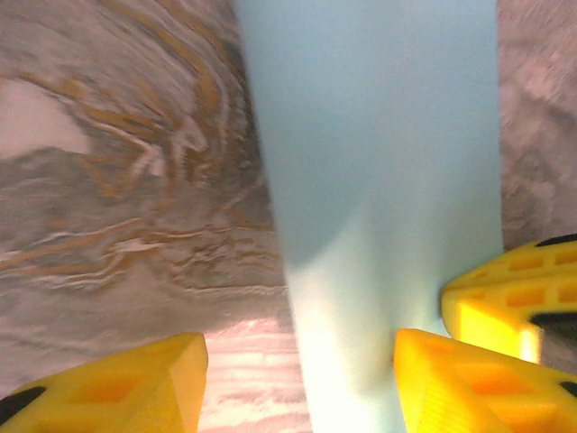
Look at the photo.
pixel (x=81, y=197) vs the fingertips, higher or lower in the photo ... higher
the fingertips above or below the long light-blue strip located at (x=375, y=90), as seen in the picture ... below
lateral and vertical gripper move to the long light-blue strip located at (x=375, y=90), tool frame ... right: 2cm and up: 6cm
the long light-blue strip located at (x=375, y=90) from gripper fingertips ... 8cm
